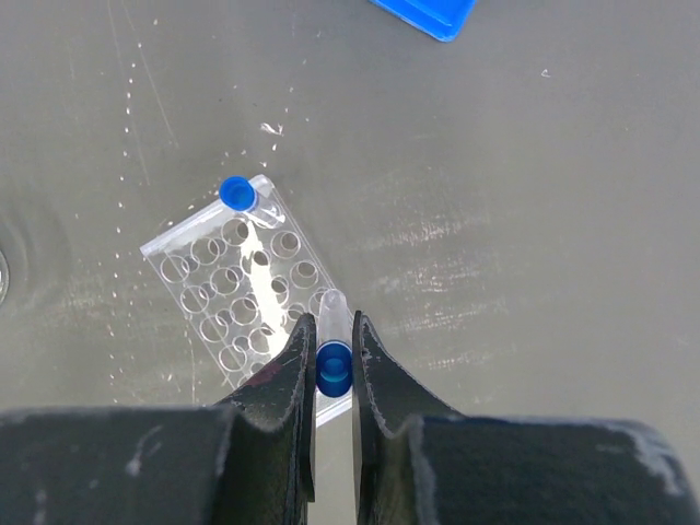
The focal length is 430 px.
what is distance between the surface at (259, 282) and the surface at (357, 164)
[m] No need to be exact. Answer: 0.09 m
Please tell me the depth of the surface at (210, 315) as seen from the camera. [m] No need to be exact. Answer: 0.26 m
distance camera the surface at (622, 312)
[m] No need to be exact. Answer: 0.27 m
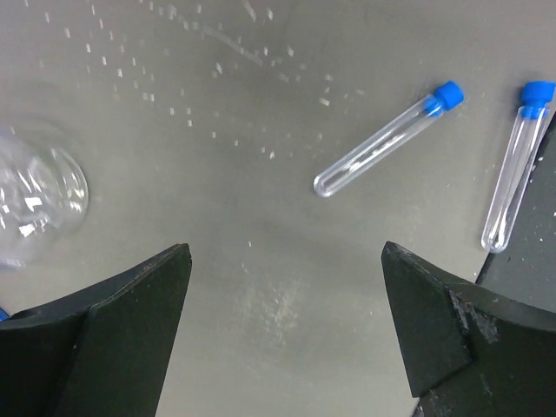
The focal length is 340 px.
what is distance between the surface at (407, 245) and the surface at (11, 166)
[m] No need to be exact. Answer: 0.22 m
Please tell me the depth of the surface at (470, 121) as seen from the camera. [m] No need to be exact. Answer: 0.18 m
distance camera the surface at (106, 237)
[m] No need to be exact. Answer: 0.22 m
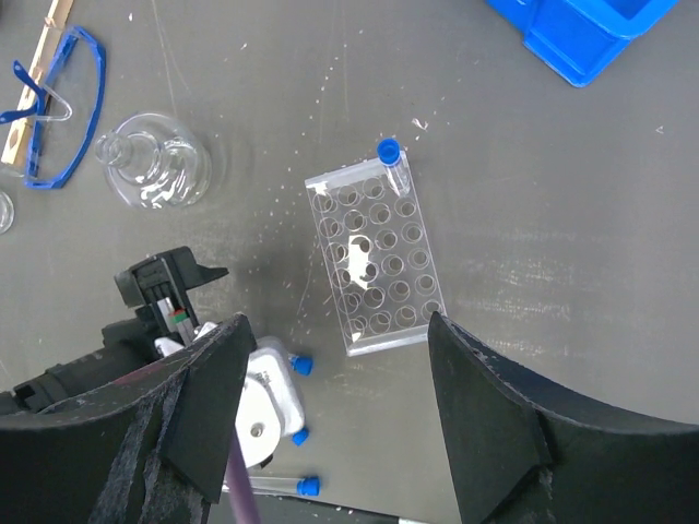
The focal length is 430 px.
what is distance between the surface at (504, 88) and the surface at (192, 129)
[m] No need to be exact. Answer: 0.25 m
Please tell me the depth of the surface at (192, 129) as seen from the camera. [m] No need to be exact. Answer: 0.37 m
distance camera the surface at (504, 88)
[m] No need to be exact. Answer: 0.32 m
